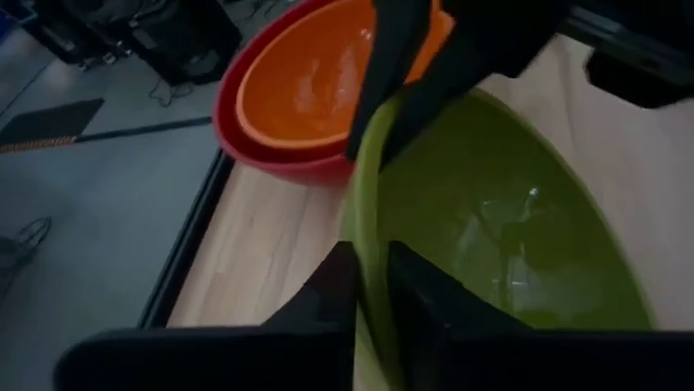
The way the orange bowl at [297, 98] must go, vertically in the frame, to land at the red bowl at [317, 166] is down.
To come in line with the gripper, the orange bowl at [297, 98] has to travel across the image to the right.
the red bowl at [317, 166] is the destination; in depth from the camera, the orange bowl at [297, 98] goes closer
Keeping the gripper fixed, to line up with it the red bowl at [317, 166] would have to be pushed in this view to the right.
